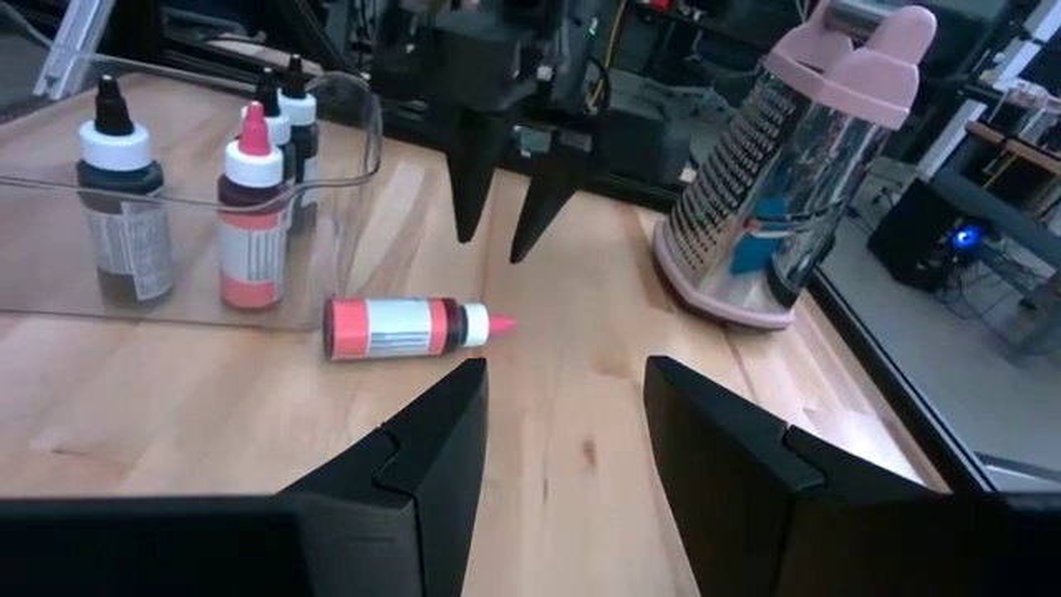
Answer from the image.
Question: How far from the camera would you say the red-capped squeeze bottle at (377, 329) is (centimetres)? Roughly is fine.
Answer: The red-capped squeeze bottle at (377, 329) lies at roughly 31 centimetres from the camera.

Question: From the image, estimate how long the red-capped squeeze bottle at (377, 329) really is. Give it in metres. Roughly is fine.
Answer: At its longest, the red-capped squeeze bottle at (377, 329) measures roughly 0.12 metres.

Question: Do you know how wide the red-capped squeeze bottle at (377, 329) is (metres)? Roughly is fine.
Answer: In reality, the red-capped squeeze bottle at (377, 329) is 0.03 metres wide.

